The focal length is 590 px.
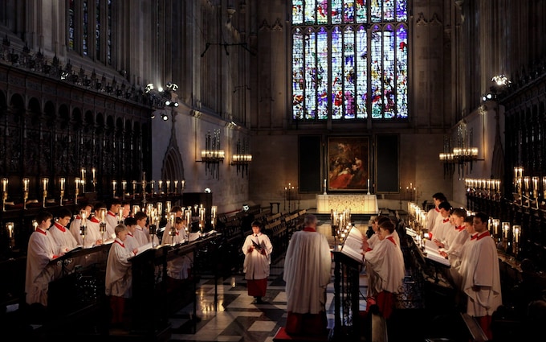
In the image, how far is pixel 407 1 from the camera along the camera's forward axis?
117 feet

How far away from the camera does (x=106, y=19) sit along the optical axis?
66.1 ft

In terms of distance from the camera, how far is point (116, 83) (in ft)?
62.8

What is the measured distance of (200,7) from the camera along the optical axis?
27.2 meters

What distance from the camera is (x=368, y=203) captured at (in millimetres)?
31078

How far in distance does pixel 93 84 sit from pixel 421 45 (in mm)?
23513

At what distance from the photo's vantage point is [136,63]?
69.8 ft

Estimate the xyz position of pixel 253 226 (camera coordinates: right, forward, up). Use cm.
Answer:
(-41, 1230, -115)

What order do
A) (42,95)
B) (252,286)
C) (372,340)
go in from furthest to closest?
(42,95) → (252,286) → (372,340)

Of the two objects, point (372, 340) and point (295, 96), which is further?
point (295, 96)

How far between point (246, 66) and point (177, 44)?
36.9 feet

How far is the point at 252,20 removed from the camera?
118 ft

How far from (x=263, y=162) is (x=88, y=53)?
18274 millimetres

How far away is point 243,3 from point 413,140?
12.7 metres

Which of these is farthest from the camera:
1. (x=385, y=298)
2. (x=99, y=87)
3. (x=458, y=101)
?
(x=458, y=101)

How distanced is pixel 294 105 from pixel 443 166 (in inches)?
380

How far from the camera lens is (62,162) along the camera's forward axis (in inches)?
611

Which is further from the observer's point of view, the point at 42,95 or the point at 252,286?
the point at 42,95

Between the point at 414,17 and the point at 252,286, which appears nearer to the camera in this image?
the point at 252,286

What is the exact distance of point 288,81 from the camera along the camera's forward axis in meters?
36.5

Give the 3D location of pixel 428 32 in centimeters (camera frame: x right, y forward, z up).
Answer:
(918, 3516, 816)

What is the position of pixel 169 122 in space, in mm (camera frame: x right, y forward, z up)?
(-3976, 22922, 1857)

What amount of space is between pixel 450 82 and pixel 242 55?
12.4 metres
